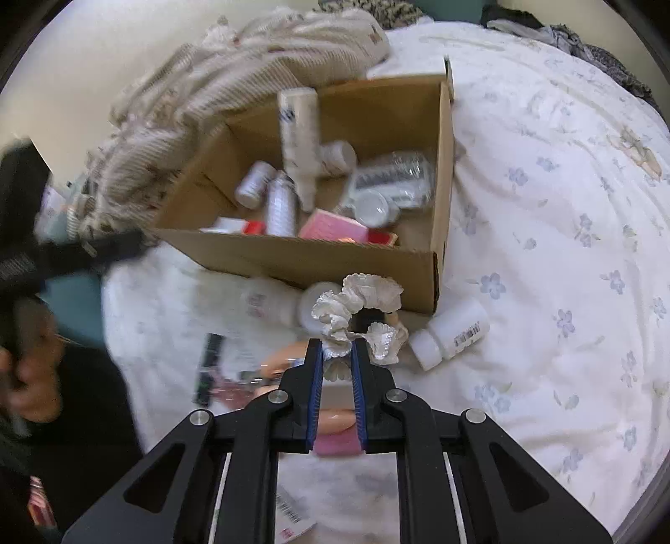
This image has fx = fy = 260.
From the lens, the white ruffled scrunchie at column 360, row 301 is about 14.3 cm away.
In camera coordinates, the white pill bottle at column 450, row 334 has a depth of 15.9 cm.
The distance between the camera and the open cardboard box at column 309, row 259 comes out to 16.2 cm.
In this image, the depth of point column 314, row 262 is roughly 16.3 cm.
The depth at point column 305, row 463 is 16.6 cm.
